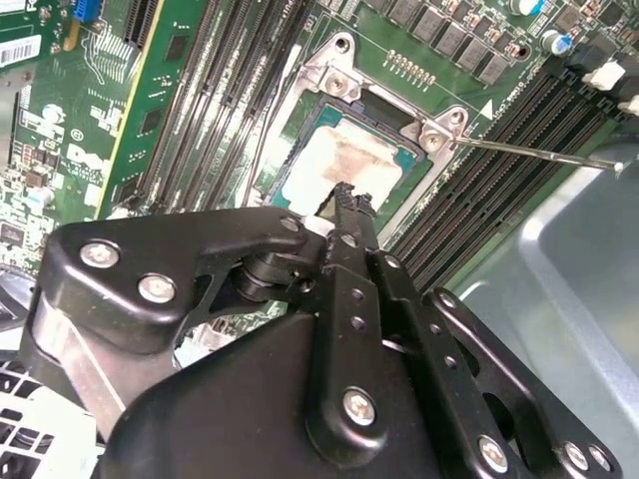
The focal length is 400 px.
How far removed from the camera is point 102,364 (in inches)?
2.42

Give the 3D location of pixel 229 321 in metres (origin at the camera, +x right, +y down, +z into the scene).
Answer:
(-0.052, 0.050, 0.235)

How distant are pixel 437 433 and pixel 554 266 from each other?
0.132 metres

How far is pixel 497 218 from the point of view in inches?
7.51

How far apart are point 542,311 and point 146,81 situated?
177 millimetres

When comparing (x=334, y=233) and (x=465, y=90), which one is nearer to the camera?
(x=334, y=233)

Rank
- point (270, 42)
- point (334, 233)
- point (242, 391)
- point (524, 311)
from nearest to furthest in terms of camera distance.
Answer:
1. point (242, 391)
2. point (334, 233)
3. point (270, 42)
4. point (524, 311)

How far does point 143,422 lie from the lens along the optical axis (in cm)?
5.1

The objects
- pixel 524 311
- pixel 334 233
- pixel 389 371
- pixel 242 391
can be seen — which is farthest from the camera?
pixel 524 311

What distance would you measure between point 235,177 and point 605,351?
160 millimetres

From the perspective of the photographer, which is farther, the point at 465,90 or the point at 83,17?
the point at 465,90

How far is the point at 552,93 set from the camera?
158 mm

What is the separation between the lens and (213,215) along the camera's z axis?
3.93 inches

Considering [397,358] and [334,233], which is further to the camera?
[334,233]

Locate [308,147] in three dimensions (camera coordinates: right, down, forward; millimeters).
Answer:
(-4, -38, 166)

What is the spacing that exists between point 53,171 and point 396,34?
0.162 metres

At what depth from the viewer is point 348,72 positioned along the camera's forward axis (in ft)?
0.500

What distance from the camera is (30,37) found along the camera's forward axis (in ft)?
0.391

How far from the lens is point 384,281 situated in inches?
4.45

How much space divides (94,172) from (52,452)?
0.164m

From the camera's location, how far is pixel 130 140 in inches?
5.66

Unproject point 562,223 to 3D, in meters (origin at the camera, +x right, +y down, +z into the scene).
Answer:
(0.111, -0.007, 0.179)

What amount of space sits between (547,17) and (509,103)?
3.2 cm
